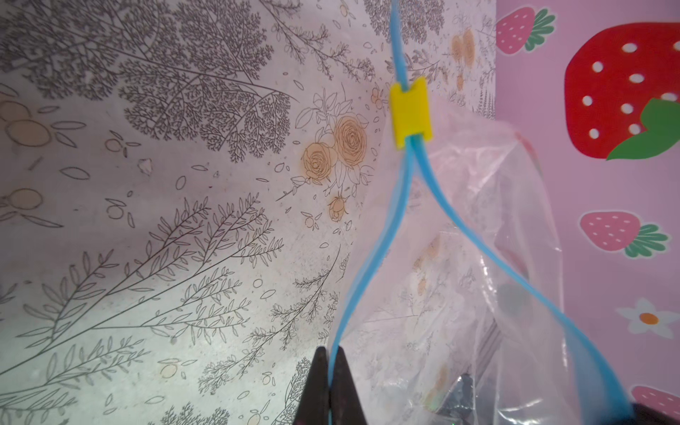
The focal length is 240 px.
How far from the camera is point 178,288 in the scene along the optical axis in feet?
0.427

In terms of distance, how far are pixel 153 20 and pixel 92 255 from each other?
0.355ft

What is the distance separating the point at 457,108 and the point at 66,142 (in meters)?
0.388

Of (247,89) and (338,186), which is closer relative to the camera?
(247,89)

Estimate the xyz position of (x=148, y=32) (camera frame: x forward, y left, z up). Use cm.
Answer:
(11.4, 8.7, 8.6)

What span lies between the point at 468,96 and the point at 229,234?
38.3 centimetres

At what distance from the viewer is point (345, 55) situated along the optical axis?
193 millimetres

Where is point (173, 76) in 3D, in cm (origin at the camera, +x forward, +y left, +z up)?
(12.2, 8.0, 7.0)

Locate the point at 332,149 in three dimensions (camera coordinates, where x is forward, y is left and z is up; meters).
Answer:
(0.192, -0.002, 0.055)

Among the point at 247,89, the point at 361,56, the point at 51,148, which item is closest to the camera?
the point at 51,148

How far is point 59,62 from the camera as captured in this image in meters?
0.097

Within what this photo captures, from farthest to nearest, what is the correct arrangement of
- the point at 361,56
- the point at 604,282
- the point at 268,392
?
the point at 604,282 → the point at 361,56 → the point at 268,392

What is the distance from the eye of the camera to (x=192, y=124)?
0.128 m

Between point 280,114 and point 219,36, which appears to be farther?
point 280,114

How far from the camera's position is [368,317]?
0.775 feet

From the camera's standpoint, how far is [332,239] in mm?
199

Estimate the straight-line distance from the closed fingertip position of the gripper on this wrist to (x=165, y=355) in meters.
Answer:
0.096

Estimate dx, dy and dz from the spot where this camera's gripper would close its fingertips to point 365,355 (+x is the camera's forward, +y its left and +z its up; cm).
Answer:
(14.5, -3.7, -7.3)

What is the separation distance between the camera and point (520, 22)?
0.427 meters

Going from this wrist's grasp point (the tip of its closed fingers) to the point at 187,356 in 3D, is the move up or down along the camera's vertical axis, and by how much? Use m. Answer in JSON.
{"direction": "down", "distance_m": 0.020}

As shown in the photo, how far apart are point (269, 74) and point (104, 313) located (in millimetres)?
152

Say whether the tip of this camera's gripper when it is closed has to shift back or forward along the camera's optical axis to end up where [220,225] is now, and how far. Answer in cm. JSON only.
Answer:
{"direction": "forward", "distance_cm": 4.8}

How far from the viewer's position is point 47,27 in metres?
0.095

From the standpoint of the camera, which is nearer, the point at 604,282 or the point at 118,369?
the point at 118,369

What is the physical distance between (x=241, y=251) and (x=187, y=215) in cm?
3.6

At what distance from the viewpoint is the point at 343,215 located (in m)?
0.205

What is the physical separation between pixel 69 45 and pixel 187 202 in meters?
0.073
